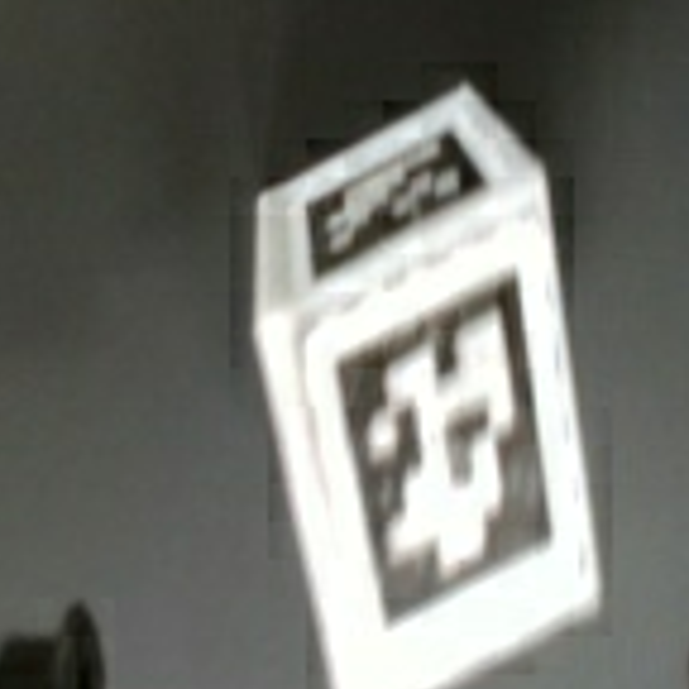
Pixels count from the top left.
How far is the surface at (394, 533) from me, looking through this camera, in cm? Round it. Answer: about 8 centimeters
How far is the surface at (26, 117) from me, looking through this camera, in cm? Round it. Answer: about 9 centimeters
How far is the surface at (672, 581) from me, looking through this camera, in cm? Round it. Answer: about 12 centimeters
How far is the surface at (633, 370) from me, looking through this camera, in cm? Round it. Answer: about 11 centimeters
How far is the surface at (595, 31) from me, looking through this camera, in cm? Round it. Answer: about 10 centimeters
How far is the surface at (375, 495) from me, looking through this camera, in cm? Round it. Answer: about 8 centimeters
